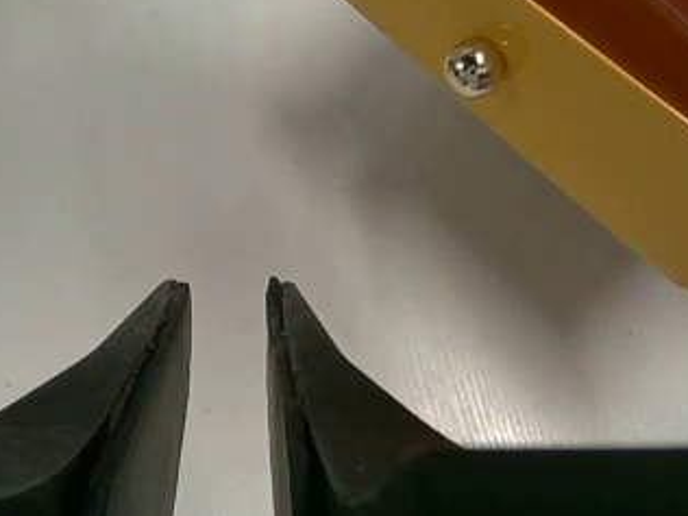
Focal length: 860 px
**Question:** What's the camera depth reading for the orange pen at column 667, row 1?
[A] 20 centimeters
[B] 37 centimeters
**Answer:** [B] 37 centimeters

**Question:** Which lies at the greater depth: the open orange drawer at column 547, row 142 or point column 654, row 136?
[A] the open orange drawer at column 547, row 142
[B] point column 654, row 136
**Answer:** [A] the open orange drawer at column 547, row 142

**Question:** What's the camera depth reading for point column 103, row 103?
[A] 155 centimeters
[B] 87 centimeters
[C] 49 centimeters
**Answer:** [C] 49 centimeters

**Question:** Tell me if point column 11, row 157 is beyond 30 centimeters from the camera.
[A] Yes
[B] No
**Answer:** [A] Yes

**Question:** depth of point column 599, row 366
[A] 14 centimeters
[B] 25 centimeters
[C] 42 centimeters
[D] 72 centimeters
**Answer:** [C] 42 centimeters

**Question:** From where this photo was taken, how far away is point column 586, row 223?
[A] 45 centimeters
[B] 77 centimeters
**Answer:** [A] 45 centimeters

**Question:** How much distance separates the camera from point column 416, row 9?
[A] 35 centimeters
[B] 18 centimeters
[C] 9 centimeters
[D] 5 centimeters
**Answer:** [A] 35 centimeters

